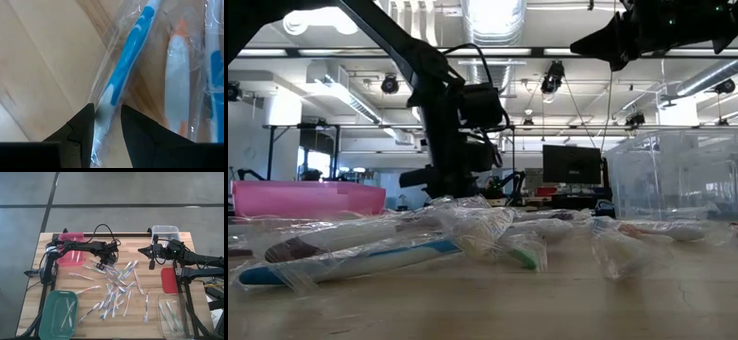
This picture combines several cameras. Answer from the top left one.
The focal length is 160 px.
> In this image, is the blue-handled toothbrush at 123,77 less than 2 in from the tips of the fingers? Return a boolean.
True
